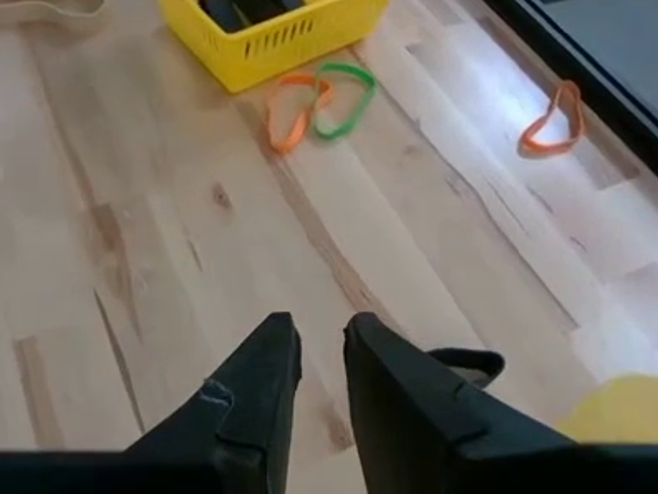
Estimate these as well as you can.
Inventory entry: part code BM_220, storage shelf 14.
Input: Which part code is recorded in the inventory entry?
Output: BM_220
Input: Which is farther from the spot the photo was taken from, the yellow basket at pixel (277, 40) or the spot at (370, 398)?
Output: yellow basket at pixel (277, 40)
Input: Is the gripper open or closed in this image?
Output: The gripper is open, with a visible gap between its fingers.
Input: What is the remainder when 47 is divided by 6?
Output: The remainder is 5.
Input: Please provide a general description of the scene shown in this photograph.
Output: The photograph shows a light wooden surface viewed from above, with two dark gripper fingers at the lower edge. A yellow basket containing dark items stands near the top, with orange and green bands lying close to it. Another orange band lies towards the upper right, a black loop is visible behind the right finger, and part of a yellow object appears at the right edge.
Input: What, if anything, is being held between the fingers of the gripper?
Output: Nothing is being held between the fingers of the gripper.
